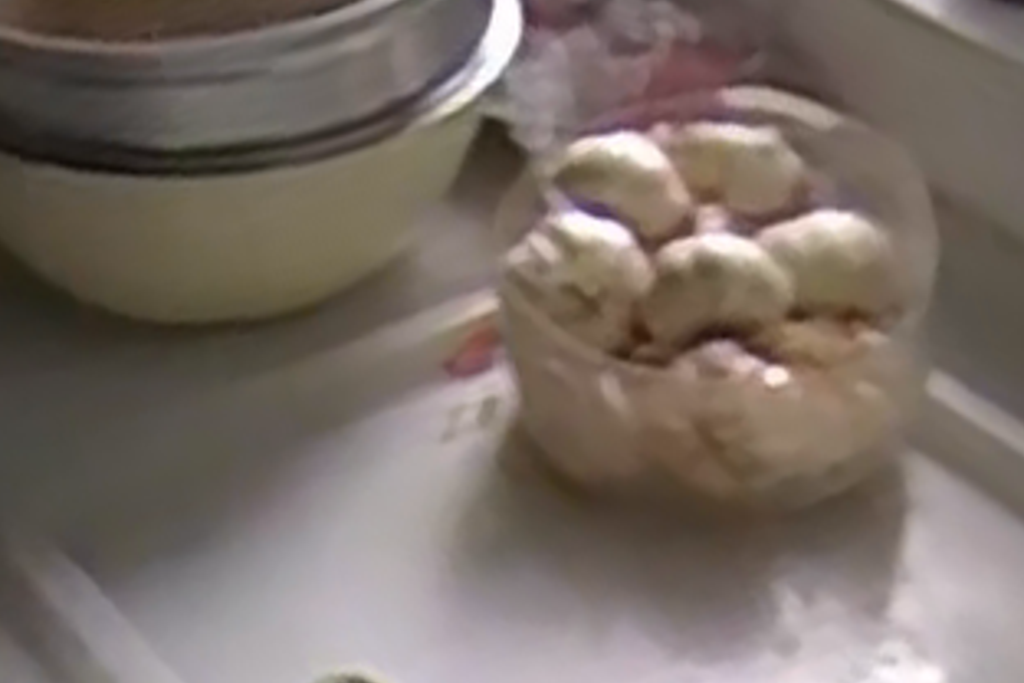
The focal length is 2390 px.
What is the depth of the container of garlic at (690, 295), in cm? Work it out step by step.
Endpoints: (497, 289), (934, 289)
Actual size ~ 16.6 cm
Size in the image = 934 - 497 = 437 px
Depth = focal length * actual size / size in the image = 2390 * 16.6 / 437 = 90.8 cm
